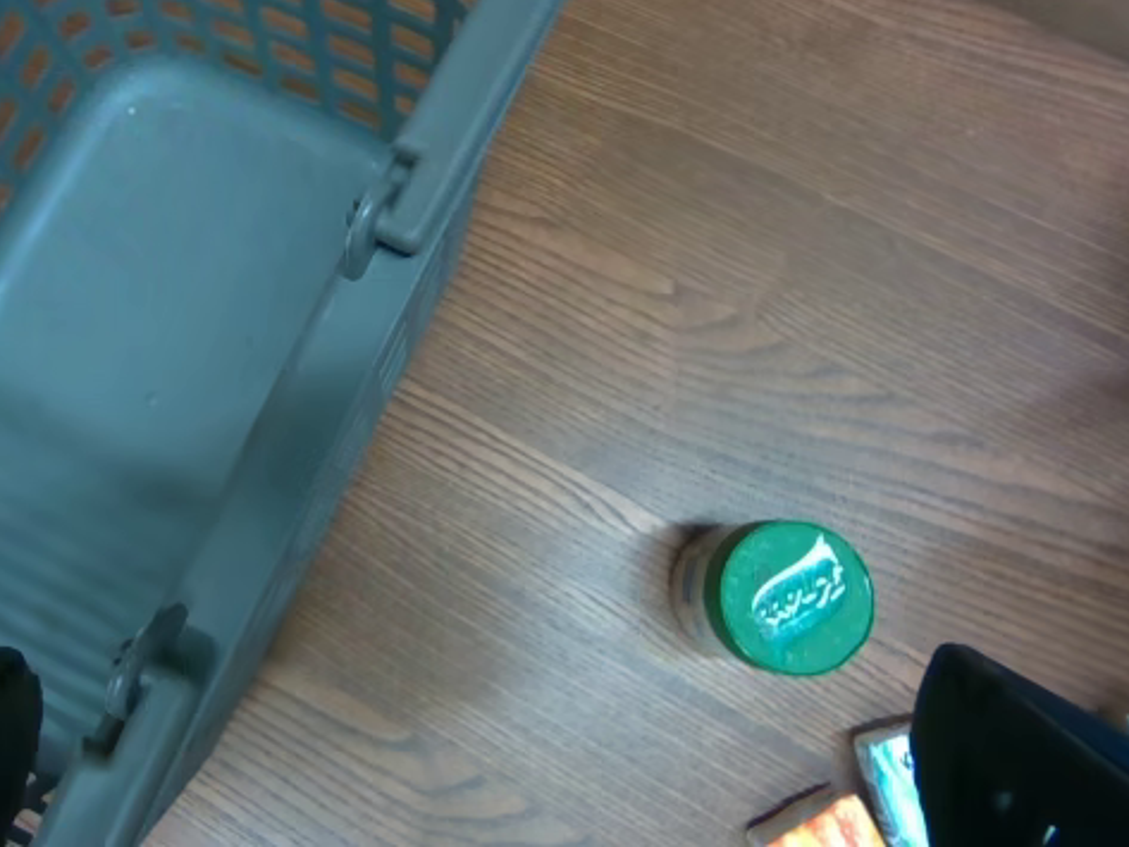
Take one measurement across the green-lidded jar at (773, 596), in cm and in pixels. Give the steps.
Real size: about 6.2 cm
Edge pixels: (773, 521), (773, 671)
Size in pixels = 671 - 521 = 150 px
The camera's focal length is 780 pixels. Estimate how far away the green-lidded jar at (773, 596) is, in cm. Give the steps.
Distance = focal length * real size / size in pixels = 780 * 6.2 / 150 = 32.2 cm
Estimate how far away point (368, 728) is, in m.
0.400
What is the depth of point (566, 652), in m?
0.405
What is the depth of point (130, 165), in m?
0.448
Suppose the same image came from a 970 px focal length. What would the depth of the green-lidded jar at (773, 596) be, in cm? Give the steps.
Distance = focal length * real size / size in pixels = 970 * 6.2 / 150 = 40.1 cm
